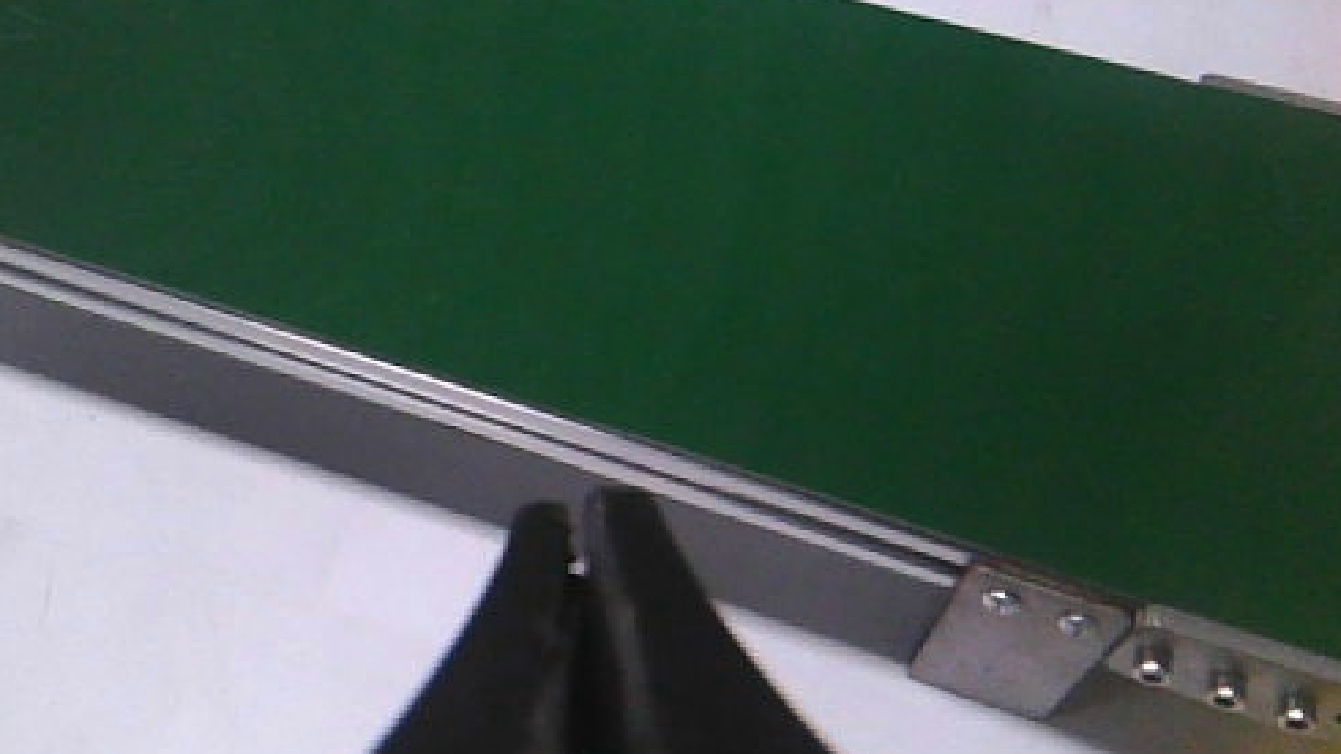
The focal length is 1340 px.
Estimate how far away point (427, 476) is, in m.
0.349
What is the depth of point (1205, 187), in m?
0.333
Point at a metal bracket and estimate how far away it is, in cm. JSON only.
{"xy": [1017, 637], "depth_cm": 29.4}
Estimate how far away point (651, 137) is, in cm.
34.0
